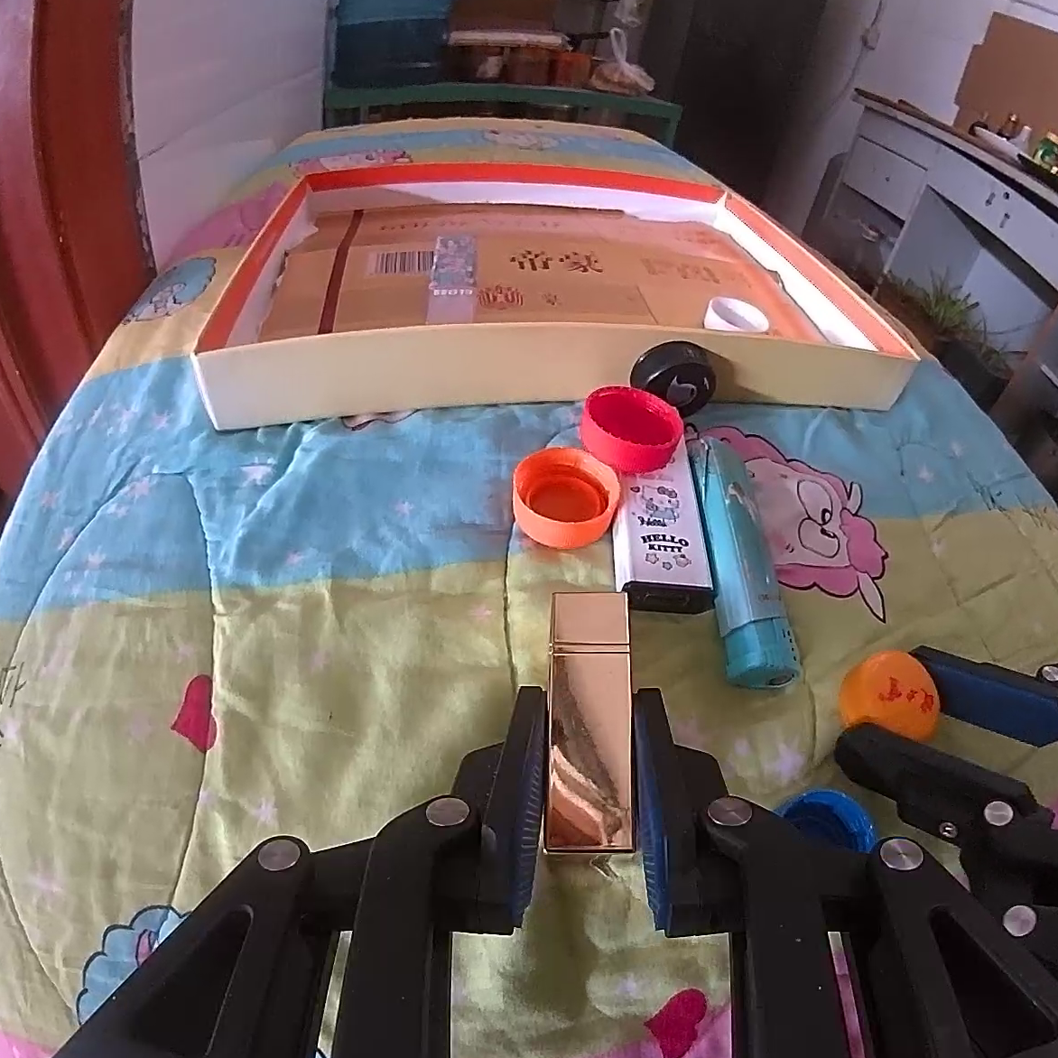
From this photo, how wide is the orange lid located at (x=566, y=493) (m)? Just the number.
0.030
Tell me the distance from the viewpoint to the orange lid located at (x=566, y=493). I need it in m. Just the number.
0.163
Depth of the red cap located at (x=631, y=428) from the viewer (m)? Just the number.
0.168
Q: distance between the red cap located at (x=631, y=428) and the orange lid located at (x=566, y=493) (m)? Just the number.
0.029
